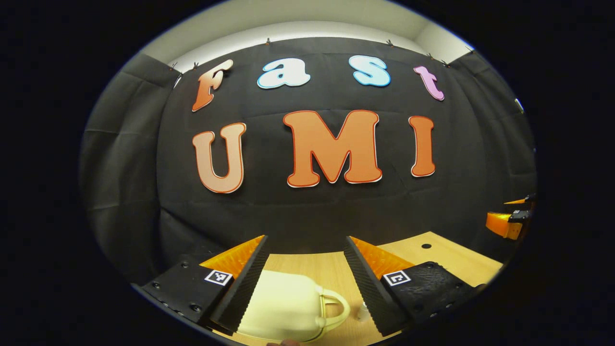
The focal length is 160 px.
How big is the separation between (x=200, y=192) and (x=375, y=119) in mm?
868

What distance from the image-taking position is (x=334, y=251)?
65.9 cm

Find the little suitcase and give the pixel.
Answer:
(283, 308)

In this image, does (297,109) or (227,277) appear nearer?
(227,277)

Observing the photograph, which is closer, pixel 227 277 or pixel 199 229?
pixel 227 277

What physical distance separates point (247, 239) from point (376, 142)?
750 millimetres

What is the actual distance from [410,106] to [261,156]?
2.431 ft

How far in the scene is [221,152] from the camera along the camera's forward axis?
1.983 ft

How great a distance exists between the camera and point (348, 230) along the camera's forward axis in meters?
0.621

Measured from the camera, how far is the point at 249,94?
0.581 m

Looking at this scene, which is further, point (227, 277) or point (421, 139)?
point (421, 139)

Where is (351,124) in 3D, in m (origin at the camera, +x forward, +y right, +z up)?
(0.562, 0.181, 0.236)

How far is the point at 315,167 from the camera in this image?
1.952 feet

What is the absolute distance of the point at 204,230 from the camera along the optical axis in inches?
23.78

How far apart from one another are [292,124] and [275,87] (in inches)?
9.33

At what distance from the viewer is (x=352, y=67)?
536 mm

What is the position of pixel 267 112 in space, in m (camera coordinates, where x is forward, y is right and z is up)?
(0.583, -0.164, 0.308)

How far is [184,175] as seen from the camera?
0.590 metres
